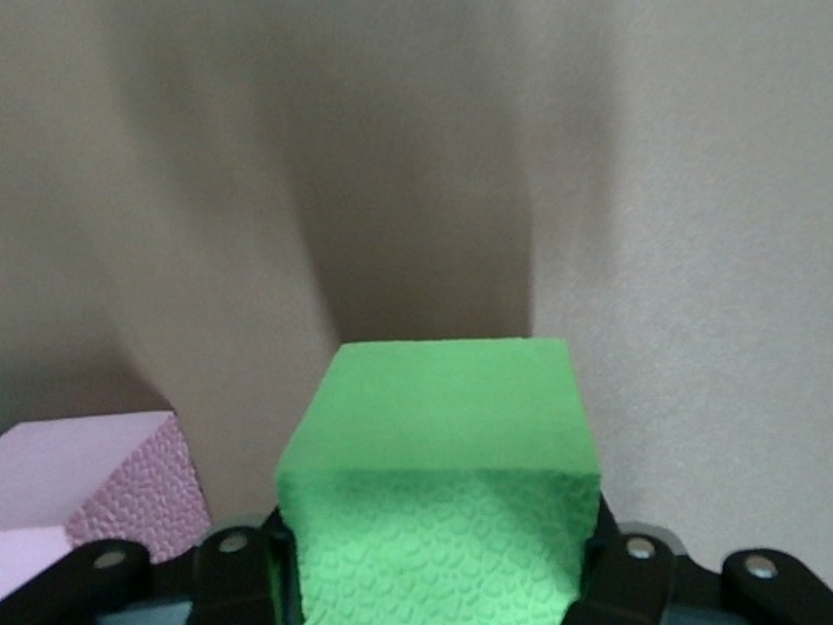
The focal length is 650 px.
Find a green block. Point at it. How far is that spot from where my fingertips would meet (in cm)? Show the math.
Where the fingertips would meet: at (452, 506), depth ≈ 16.4 cm
Green block: at (438, 472), depth ≈ 11.5 cm
Forward = object depth - fingertip depth = 11.5 - 16.4 = -4.9 cm
Right of the fingertips ≈ 0.1 cm
Down from the fingertips ≈ -2.5 cm
Straight-line distance = √(forward² + right² + down²) = √((-4.9)² + 0.1² + (-2.5)²) = 5.5 cm
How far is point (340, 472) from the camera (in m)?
0.115
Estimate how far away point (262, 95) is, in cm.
18.9
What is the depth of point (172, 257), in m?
0.209
